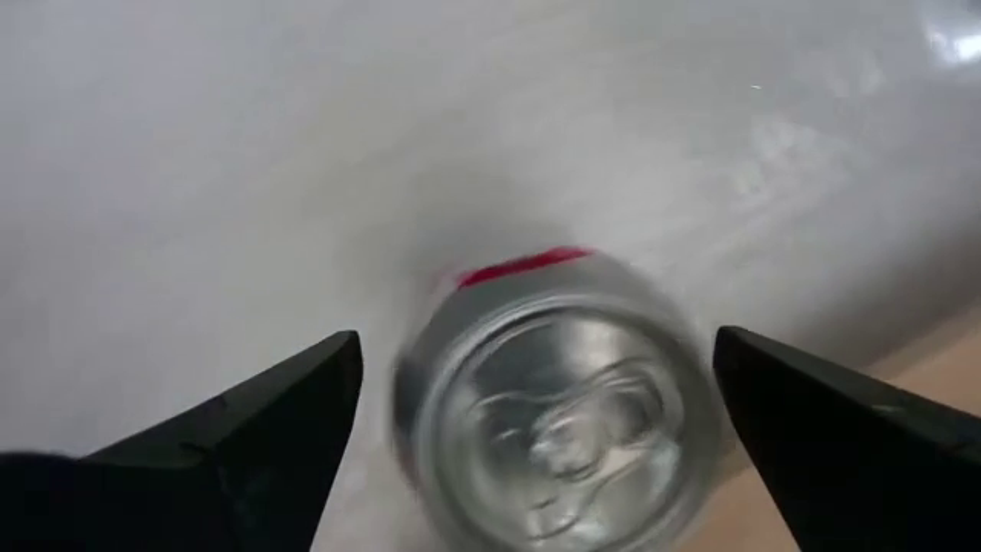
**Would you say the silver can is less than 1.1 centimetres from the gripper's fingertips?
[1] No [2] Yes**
[1]

